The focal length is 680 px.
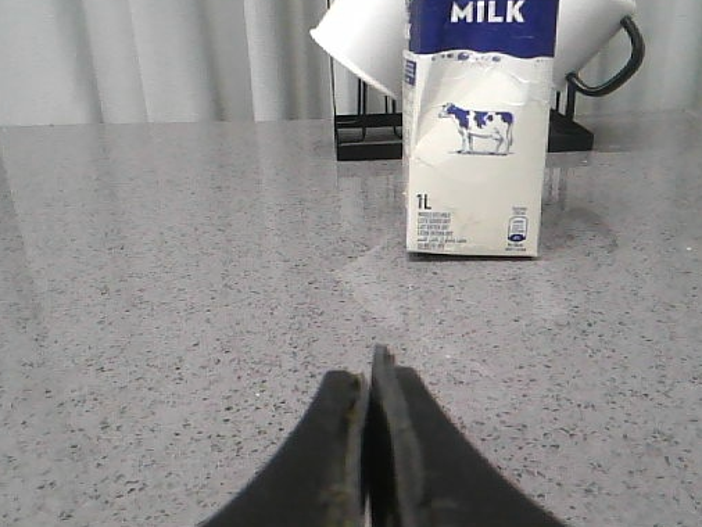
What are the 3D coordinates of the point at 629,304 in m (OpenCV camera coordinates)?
(0.134, 0.020, 0.327)

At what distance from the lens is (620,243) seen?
396mm

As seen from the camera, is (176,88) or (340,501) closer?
(340,501)

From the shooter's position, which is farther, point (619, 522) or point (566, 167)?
point (566, 167)

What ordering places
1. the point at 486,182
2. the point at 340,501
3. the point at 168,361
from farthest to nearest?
the point at 486,182 → the point at 168,361 → the point at 340,501

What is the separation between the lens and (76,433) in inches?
10.06

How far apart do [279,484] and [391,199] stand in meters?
0.421

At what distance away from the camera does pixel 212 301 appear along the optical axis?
35.0 centimetres

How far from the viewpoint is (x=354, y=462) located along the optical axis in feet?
0.287

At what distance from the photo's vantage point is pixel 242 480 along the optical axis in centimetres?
22.7

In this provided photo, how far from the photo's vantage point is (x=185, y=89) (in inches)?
30.10

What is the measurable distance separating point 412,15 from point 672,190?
0.825 feet

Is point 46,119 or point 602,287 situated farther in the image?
point 46,119

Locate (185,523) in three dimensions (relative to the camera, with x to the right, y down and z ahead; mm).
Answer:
(-51, 79, 211)

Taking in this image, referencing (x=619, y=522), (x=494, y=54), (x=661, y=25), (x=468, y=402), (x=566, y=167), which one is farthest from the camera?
(x=661, y=25)

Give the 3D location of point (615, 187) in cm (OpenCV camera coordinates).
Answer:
(19.3, -5.5, 49.5)

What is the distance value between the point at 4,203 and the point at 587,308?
426mm

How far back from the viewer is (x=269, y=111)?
770 mm

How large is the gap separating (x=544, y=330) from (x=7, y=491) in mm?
220

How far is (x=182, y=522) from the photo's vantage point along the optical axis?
8.30 inches

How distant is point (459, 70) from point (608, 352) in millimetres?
155

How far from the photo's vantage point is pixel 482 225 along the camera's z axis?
0.369 m

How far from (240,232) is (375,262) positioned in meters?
0.105
